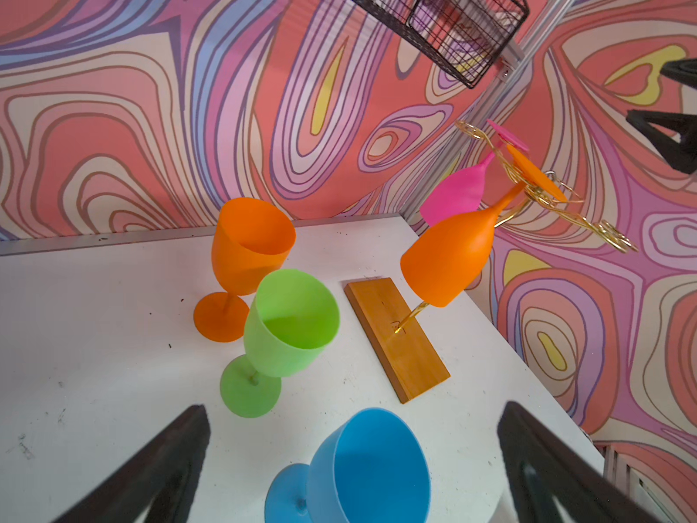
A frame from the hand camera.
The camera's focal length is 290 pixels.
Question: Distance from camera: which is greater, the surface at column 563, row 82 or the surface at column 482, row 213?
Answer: the surface at column 563, row 82

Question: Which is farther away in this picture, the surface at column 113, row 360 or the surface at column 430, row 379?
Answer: the surface at column 430, row 379

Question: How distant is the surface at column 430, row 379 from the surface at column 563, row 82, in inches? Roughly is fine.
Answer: 26 in

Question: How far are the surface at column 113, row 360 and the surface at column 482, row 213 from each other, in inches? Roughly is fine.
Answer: 17 in

